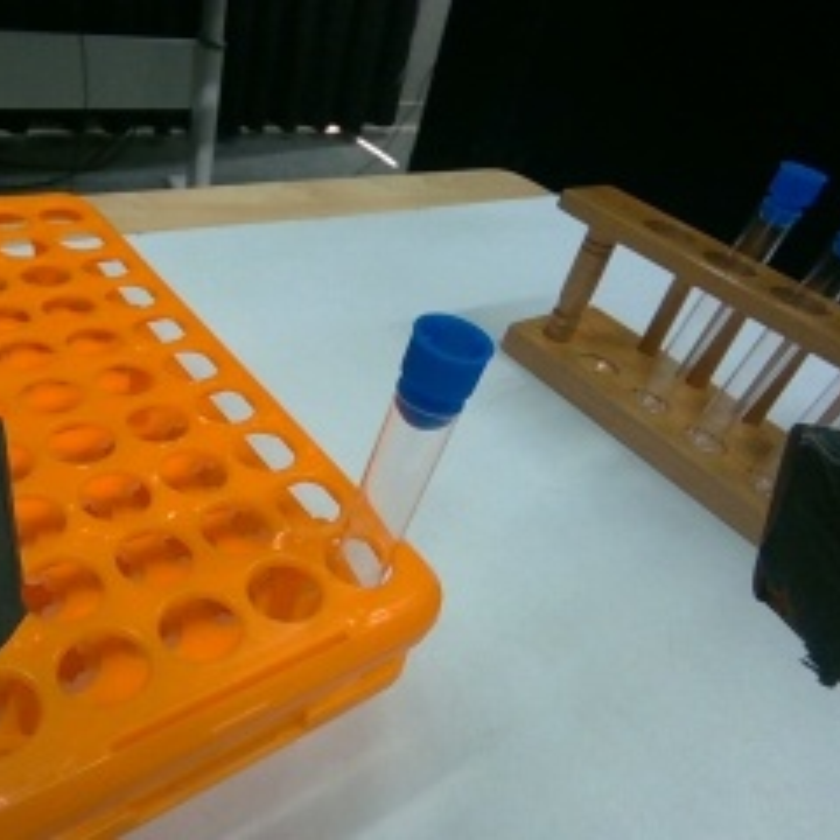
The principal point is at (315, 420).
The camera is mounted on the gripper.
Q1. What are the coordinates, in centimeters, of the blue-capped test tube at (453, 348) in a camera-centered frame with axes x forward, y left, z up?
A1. (15.0, -2.7, 1.4)

